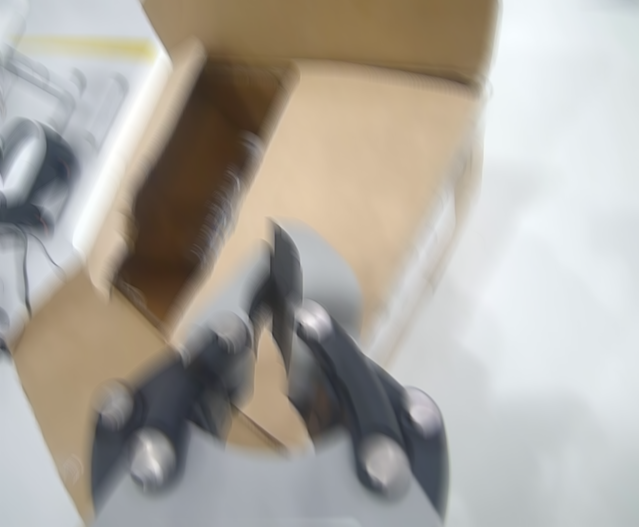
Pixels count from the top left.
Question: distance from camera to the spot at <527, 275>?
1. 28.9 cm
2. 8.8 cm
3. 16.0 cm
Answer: 1

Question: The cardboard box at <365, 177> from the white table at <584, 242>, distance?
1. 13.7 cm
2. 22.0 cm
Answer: 2

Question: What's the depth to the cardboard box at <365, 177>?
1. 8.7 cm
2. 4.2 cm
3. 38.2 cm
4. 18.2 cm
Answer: 4

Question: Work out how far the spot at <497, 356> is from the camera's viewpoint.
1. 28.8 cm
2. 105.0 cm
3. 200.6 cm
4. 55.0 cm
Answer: 1

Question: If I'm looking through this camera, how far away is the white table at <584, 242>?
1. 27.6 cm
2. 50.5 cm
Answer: 1

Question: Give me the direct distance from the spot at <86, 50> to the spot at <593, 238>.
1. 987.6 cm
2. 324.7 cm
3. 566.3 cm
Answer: 2

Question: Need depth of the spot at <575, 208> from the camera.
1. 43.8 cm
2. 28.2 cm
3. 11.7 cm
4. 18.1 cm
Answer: 2

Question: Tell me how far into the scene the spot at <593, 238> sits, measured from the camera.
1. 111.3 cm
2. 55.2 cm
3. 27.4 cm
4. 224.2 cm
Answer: 3

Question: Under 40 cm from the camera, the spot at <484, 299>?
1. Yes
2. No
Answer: 1

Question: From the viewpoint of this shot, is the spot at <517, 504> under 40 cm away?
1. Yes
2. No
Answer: 1

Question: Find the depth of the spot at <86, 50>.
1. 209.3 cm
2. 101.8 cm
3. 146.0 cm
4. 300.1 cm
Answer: 1

